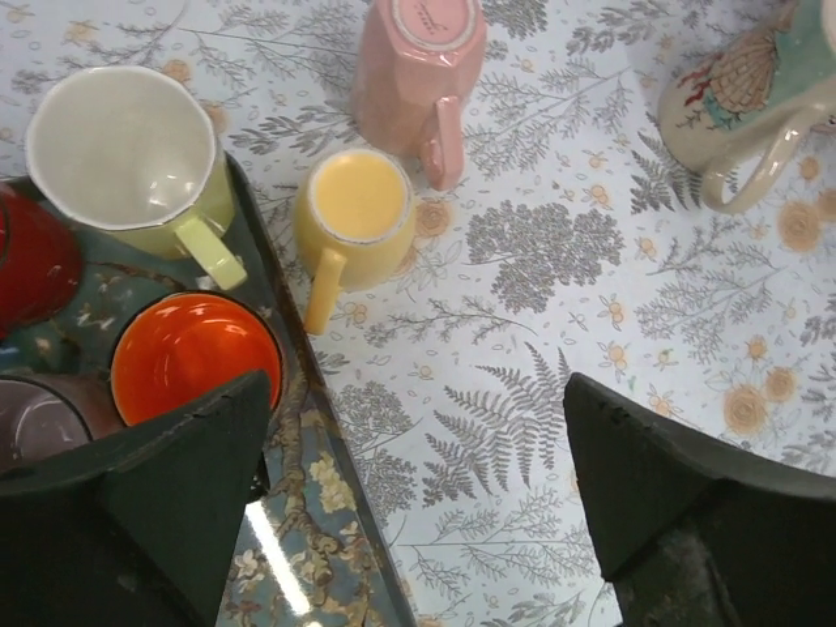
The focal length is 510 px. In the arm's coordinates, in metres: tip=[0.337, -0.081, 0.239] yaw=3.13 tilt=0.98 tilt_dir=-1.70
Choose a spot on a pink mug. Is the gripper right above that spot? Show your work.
Pink mug: pixel (422, 46)
Going straight down, the gripper lands at: (361, 376)
Offset right in the picture ≈ 0.021 m
Offset up in the picture ≈ 0.181 m
Picture right, in the arm's axes = (cos(yaw), sin(yaw)) = (cos(3.13), sin(3.13)) = (-1.000, 0.012)
Picture up, in the arm's axes = (-sin(yaw), cos(yaw)) = (-0.012, -1.000)
Move = offset right × picture right + offset up × picture up = 0.021 × (-1.000, 0.012) + 0.181 × (-0.012, -1.000) = (-0.023, -0.181) m
Target = tip + move = (0.337, -0.081) + (-0.023, -0.181) = (0.314, -0.262) m
Length of the move = √((-0.023)² + (-0.181)²) = 0.182 m
Lined up (within 0.02 m)? 0.182 ≥ 0.02, so no
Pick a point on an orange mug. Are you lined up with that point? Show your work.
Orange mug: pixel (192, 340)
Going straight down, the gripper lands at: (361, 376)
Offset right in the picture ≈ -0.110 m
Offset up in the picture ≈ 0.022 m
Picture right, in the arm's axes = (cos(yaw), sin(yaw)) = (cos(3.13), sin(3.13)) = (-1.000, 0.012)
Picture up, in the arm's axes = (-sin(yaw), cos(yaw)) = (-0.012, -1.000)
Move = offset right × picture right + offset up × picture up = -0.110 × (-1.000, 0.012) + 0.022 × (-0.012, -1.000) = (0.110, -0.023) m
Target = tip + move = (0.337, -0.081) + (0.110, -0.023) = (0.447, -0.104) m
Length of the move = √(0.110² + (-0.023)²) = 0.112 m
Lined up (within 0.02 m)? 0.112 ≥ 0.02, so no
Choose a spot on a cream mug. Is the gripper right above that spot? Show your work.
Cream mug: pixel (355, 205)
Going straight down, the gripper lands at: (361, 376)
Offset right in the picture ≈ -0.012 m
Offset up in the picture ≈ 0.092 m
Picture right, in the arm's axes = (cos(yaw), sin(yaw)) = (cos(3.13), sin(3.13)) = (-1.000, 0.012)
Picture up, in the arm's axes = (-sin(yaw), cos(yaw)) = (-0.012, -1.000)
Move = offset right × picture right + offset up × picture up = -0.012 × (-1.000, 0.012) + 0.092 × (-0.012, -1.000) = (0.011, -0.092) m
Target = tip + move = (0.337, -0.081) + (0.011, -0.092) = (0.348, -0.173) m
Length of the move = √(0.011² + (-0.092)²) = 0.093 m
Lined up (within 0.02 m)? 0.093 ≥ 0.02, so no
